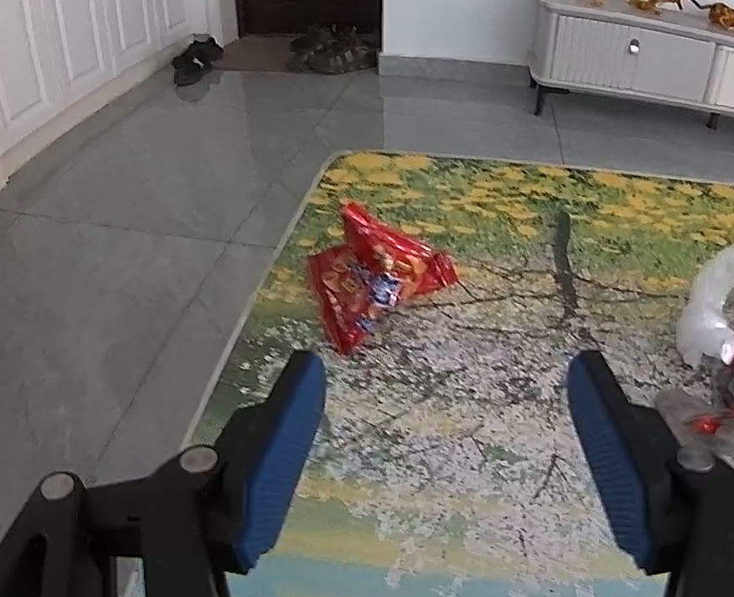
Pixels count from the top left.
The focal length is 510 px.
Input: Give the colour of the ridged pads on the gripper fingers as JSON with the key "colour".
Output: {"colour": "blue"}
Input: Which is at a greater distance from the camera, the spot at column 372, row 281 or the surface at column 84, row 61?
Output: the surface at column 84, row 61
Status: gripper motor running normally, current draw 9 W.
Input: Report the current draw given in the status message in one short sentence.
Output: The current draw is 9 W.
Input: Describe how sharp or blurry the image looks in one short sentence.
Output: The image is slightly soft, with fine details a little blurred.
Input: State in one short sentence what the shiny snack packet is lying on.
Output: The shiny snack packet is lying on a mat printed with a nature scene.
